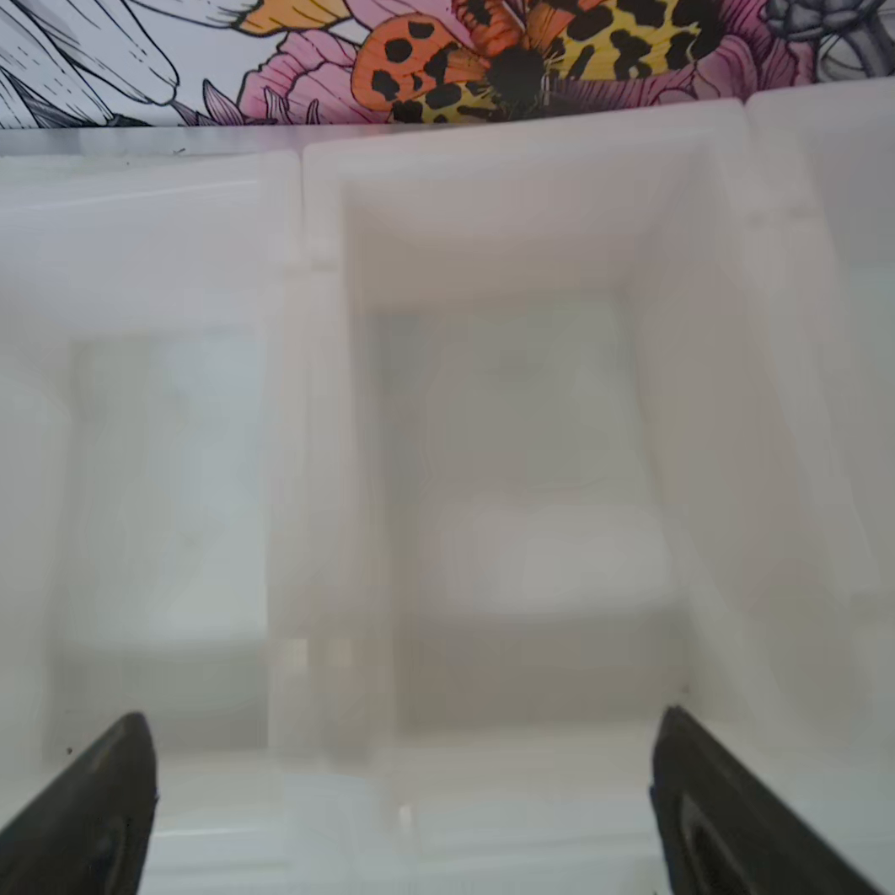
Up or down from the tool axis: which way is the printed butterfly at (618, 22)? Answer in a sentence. To aim directly at the printed butterfly at (618, 22), the end effector must shift, in its own frame, up.
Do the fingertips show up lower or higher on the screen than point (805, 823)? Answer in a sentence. In the shot, the fingertips appear higher than point (805, 823).
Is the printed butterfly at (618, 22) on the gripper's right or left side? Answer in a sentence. To bring the tool in line with the printed butterfly at (618, 22), nudge it right.
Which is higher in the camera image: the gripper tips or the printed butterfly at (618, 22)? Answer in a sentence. In the camera image, the printed butterfly at (618, 22) appears higher than the gripper tips.
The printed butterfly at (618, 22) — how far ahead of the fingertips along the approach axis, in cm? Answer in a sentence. The fingertips would come level with the printed butterfly at (618, 22) after a forward move of 20.2 centimetres.
